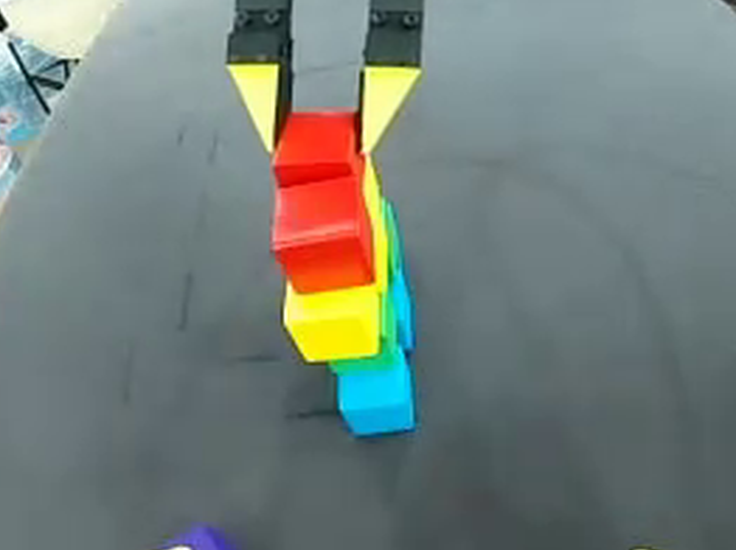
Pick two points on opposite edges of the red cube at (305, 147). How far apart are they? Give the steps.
Real size ≈ 3.1 cm
Edge pixels: (276, 152), (357, 141)
Apparent size = √((357 - 276)² + (152 - 141)²) = 82 px
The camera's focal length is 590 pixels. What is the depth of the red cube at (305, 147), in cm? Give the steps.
Depth = focal length · real size / apparent size = 590 · 3.1 / 82 = 22.3 cm
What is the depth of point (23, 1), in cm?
116.8
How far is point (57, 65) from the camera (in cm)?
151.3
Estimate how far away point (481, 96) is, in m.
0.40
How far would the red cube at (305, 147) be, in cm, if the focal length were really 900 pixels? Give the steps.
Depth = focal length · real size / apparent size = 900 · 3.1 / 82 = 34.0 cm
